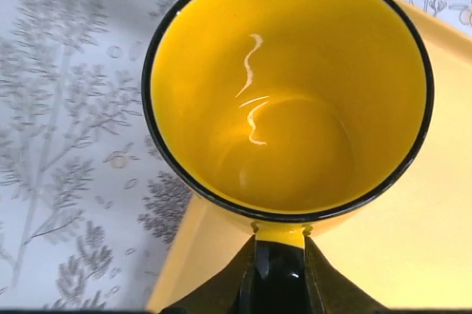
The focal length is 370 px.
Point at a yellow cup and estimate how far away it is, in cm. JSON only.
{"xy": [288, 86], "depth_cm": 16.2}
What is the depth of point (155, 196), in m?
0.22
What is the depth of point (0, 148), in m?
0.20
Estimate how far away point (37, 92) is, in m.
0.20
